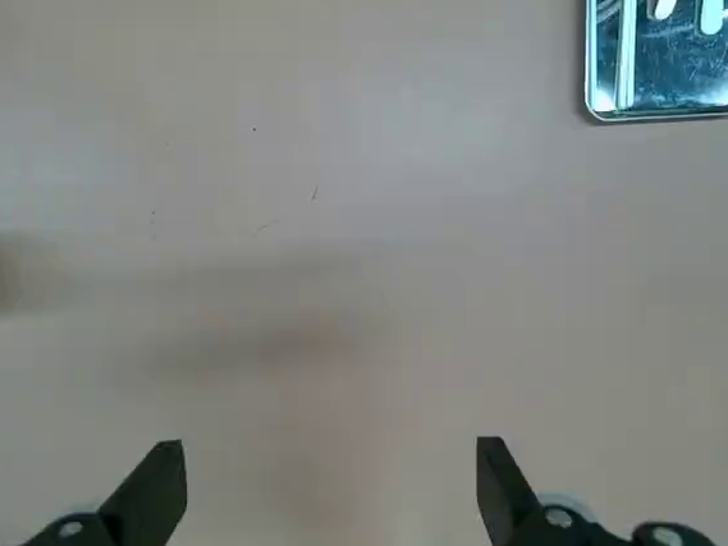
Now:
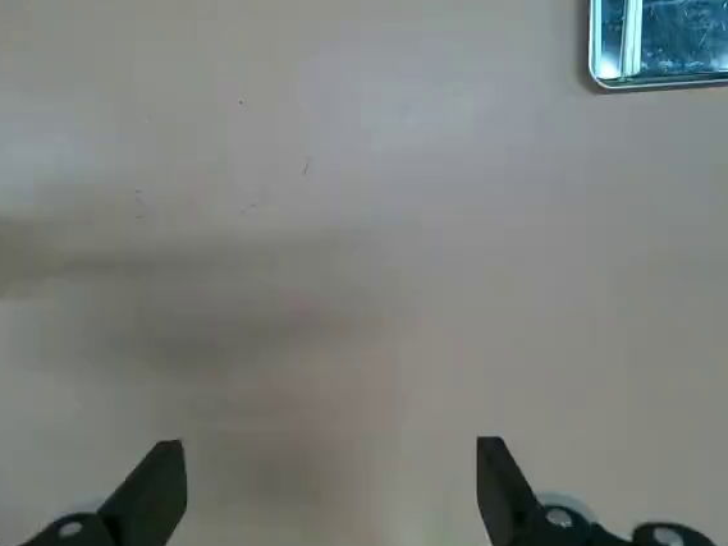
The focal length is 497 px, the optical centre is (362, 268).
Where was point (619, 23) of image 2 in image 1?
[614, 59]
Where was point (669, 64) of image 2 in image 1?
[661, 98]
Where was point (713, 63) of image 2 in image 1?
[702, 98]
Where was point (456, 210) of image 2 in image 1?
[458, 234]
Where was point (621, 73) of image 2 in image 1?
[615, 106]
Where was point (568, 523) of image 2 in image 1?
on the gripper
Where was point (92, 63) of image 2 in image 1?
[114, 91]
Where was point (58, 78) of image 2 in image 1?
[80, 105]
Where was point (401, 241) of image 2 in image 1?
[405, 263]
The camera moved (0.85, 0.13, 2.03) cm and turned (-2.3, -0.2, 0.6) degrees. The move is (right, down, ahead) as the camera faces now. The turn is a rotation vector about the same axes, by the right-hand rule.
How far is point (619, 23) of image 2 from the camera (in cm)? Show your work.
Match in image 1: (614, 59)
Lens distortion: small
Without the rotation = (614, 59) rotated by (2.3, 0.2, -0.6) degrees = (618, 32)
Disparity in y = 32 - 23 = 9 px, too small to triangulate
Estimated depth ≈ 51.8 cm
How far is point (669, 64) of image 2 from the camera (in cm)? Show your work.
Match in image 1: (661, 98)
Lens distortion: small
Without the rotation = (661, 98) rotated by (2.3, 0.2, -0.6) degrees = (666, 72)
Disparity in y = 72 - 64 = 8 px, too small to triangulate
Estimated depth ≈ 52.5 cm
